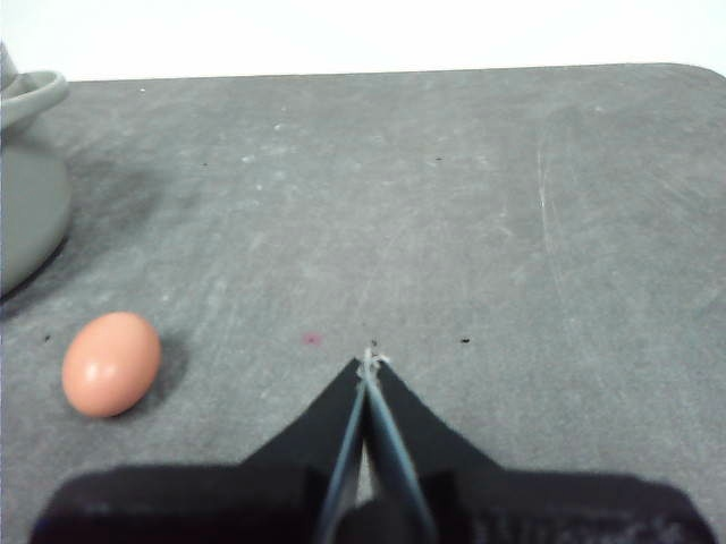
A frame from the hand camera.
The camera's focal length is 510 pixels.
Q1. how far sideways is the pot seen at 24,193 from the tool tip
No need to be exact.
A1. 214 mm to the left.

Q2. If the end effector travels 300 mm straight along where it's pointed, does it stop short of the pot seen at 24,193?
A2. No.

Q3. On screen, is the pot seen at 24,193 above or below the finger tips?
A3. Above.

